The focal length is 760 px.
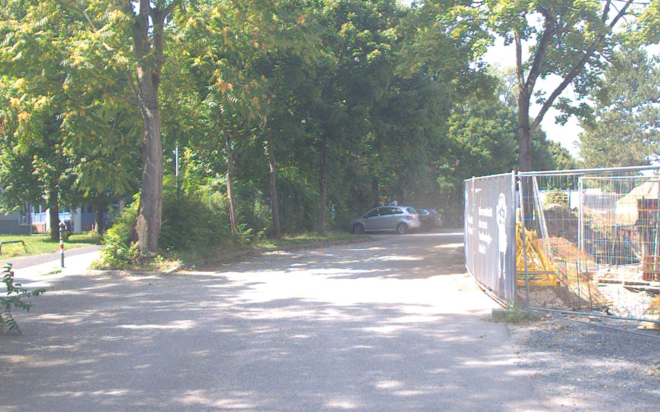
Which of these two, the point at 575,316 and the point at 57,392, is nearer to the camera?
the point at 57,392

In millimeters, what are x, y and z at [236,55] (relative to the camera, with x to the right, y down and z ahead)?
(-2582, -3974, 21159)

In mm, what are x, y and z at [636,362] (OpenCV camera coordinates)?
(3073, 1496, 7537)

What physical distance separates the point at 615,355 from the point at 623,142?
72019 millimetres

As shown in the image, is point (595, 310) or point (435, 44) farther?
point (435, 44)

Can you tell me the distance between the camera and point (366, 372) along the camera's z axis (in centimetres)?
719

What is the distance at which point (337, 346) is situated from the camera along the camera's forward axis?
8562 mm

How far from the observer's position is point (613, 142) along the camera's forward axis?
75.1 m

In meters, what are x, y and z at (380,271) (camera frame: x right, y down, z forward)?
(1.18, 1.45, 17.56)

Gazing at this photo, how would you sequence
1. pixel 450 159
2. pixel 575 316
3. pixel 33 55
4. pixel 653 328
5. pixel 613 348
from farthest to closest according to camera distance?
pixel 450 159 → pixel 33 55 → pixel 575 316 → pixel 653 328 → pixel 613 348

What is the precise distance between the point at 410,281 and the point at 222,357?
26.1ft

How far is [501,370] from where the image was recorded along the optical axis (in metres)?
7.22

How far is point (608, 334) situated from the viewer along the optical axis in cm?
925

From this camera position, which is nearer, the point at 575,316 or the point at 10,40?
the point at 575,316

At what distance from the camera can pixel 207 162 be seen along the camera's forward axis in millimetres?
27381

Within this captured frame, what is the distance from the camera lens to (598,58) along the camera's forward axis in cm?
1786

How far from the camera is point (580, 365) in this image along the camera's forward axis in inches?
293

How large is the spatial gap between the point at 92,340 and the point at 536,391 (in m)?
5.11

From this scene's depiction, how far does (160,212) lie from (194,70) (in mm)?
4977

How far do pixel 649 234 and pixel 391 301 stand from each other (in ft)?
32.2

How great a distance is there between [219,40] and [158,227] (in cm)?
435

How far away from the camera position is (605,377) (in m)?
6.92

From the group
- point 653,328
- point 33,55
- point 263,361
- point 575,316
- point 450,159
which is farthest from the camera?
point 450,159
